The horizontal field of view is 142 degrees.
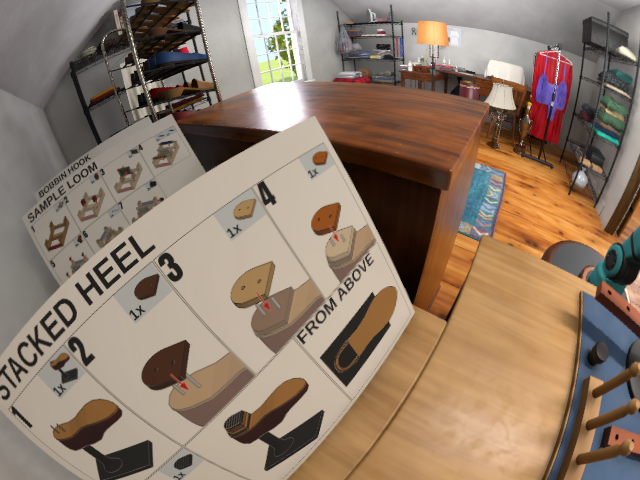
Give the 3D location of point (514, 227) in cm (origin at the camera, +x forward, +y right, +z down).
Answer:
(154.8, 144.7, -9.3)

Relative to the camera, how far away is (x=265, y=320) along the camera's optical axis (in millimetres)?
214

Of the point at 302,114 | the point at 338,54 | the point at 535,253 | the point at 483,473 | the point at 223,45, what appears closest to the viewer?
the point at 483,473

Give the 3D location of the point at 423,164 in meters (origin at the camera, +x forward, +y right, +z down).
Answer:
(0.312, 0.136, -0.099)

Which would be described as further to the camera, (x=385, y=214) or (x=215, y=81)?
(x=215, y=81)

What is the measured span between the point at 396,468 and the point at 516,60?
4.407 metres

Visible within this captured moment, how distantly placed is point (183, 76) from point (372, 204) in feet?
8.419

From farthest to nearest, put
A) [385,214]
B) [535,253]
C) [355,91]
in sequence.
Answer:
[535,253] → [355,91] → [385,214]

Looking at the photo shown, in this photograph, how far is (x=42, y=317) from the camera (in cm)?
10.0

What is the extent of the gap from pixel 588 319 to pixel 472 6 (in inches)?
153.15

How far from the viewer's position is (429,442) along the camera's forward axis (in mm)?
225

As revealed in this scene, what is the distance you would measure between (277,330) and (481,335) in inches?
11.74

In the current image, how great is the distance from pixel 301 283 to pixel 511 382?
323 millimetres

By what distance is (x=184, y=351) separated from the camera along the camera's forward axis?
0.553ft

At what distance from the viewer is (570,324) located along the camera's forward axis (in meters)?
0.277

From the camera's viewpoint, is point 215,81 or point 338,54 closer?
point 215,81

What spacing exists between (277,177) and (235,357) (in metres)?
0.162

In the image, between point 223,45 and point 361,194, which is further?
point 223,45

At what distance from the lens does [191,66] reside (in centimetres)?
85.3

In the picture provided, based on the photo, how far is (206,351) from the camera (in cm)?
17.9

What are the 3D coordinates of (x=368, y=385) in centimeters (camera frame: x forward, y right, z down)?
(29.5, 6.3, 18.8)

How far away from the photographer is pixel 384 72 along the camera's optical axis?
11.050ft

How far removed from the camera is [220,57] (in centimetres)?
217.9
